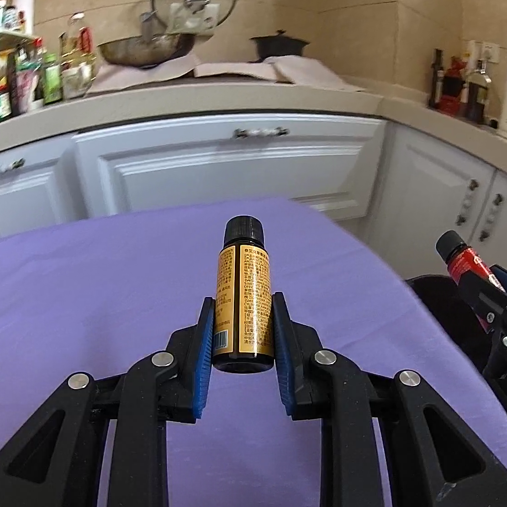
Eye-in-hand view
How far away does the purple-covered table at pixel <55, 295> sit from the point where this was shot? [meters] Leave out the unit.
0.254
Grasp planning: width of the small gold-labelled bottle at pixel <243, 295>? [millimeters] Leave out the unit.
22
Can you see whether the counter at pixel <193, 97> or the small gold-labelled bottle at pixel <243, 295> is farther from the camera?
counter
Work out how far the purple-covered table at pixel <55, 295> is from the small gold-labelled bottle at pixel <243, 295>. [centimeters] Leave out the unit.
25.7
